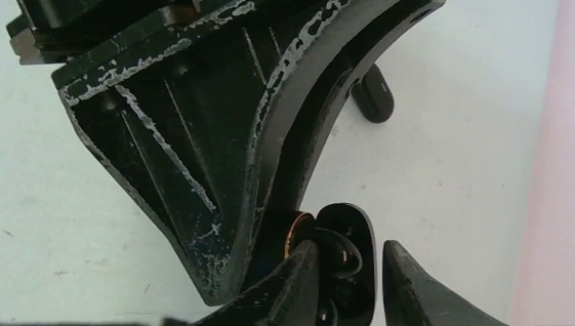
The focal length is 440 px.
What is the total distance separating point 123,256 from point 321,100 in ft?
0.79

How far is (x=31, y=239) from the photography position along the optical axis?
0.30 metres

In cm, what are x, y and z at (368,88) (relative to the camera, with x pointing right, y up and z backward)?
(7.9, 7.2, -42.6)

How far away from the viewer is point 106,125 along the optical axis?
0.14m

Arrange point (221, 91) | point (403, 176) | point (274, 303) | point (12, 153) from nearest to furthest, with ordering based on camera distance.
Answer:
point (274, 303) → point (221, 91) → point (12, 153) → point (403, 176)

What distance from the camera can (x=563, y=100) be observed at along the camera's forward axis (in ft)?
2.19

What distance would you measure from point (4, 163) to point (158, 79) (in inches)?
8.44

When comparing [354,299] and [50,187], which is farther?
[50,187]

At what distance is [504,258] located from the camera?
0.65m

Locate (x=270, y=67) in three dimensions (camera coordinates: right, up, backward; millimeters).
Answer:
(-4, 22, -108)

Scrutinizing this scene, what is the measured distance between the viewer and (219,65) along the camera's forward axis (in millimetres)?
116

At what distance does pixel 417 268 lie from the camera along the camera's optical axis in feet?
0.35

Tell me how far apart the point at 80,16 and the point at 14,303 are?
24.7 cm

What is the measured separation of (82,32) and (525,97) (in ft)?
2.21

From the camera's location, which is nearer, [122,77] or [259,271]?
[122,77]

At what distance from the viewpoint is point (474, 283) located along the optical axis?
23.61 inches

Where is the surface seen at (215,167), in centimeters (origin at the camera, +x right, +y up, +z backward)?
(-2.0, -0.2, -13.0)

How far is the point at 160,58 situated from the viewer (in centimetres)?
11.2

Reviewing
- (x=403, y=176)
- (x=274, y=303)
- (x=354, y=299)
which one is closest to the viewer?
(x=274, y=303)

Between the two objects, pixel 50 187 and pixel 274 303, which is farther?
pixel 50 187

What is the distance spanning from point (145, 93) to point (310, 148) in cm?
5.3

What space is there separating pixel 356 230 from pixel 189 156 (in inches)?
2.35

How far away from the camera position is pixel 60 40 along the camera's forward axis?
0.12m
